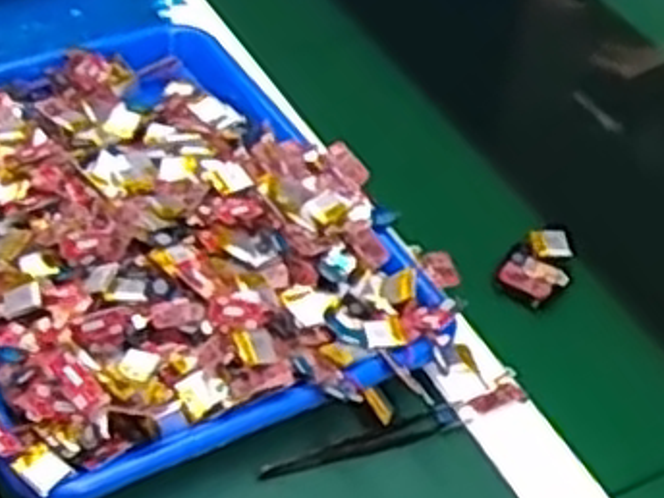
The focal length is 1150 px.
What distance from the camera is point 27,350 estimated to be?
0.547 m

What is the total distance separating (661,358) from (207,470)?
10.16 inches

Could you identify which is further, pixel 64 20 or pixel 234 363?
pixel 64 20

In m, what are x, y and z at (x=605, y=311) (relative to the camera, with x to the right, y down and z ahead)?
(0.154, 0.036, 0.659)

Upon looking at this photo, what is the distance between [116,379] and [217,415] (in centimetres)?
5.4

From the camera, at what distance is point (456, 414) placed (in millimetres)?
595

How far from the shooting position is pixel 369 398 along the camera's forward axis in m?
0.576

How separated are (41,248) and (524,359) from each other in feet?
0.871

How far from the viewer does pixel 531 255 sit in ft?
2.247

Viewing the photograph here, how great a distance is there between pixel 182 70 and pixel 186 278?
0.244 m

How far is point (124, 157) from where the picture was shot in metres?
0.649

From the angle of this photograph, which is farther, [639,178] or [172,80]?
[639,178]

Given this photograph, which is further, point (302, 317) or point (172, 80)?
point (172, 80)

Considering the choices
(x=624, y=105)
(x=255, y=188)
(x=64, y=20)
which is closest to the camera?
(x=255, y=188)

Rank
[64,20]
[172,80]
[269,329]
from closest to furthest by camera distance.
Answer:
[269,329] → [172,80] → [64,20]

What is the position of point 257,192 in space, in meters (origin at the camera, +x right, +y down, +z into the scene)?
(-0.041, -0.031, 0.629)

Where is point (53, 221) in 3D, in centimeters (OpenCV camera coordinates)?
(-14.7, -1.5, 60.0)

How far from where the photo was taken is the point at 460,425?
589mm

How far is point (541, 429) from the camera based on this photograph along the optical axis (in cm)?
60.0

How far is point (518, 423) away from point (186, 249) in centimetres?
19.4

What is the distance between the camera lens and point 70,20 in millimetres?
849

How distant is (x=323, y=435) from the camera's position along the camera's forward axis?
56.8 centimetres

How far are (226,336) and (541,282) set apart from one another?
0.690 feet
